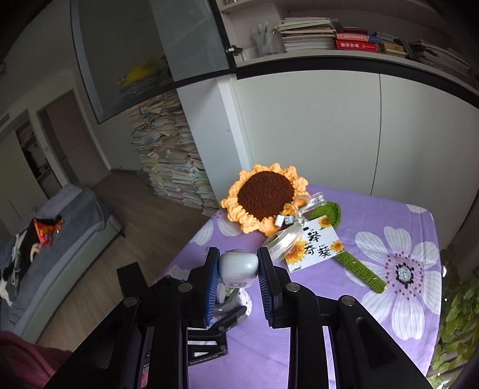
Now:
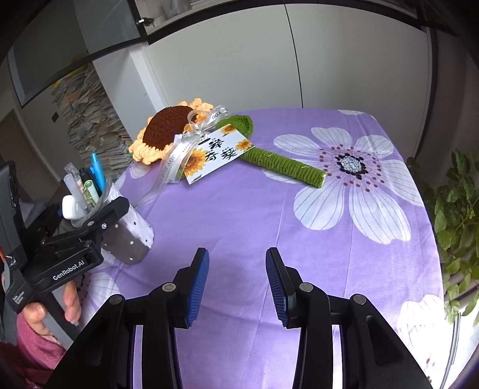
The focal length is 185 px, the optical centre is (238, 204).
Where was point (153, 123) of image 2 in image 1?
[254, 190]
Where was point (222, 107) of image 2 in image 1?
[320, 195]
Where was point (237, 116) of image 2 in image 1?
[329, 203]
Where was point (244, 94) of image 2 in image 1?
[325, 156]
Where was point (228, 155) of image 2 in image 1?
[324, 253]
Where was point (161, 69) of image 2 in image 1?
[247, 108]
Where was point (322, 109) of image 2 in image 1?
[394, 202]
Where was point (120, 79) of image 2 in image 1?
[203, 106]
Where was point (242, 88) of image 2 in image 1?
[325, 151]
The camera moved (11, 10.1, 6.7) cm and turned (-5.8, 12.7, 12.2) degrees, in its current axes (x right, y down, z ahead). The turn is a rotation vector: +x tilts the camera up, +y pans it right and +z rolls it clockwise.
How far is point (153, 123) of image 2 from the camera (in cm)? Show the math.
Match in image 1: (254, 190)
Lens distortion: too large to triangulate
Depth ≈ 32.9 cm
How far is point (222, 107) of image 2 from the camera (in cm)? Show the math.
Match in image 1: (320, 195)
Lens distortion: too large to triangulate
Depth ≈ 32.0 cm
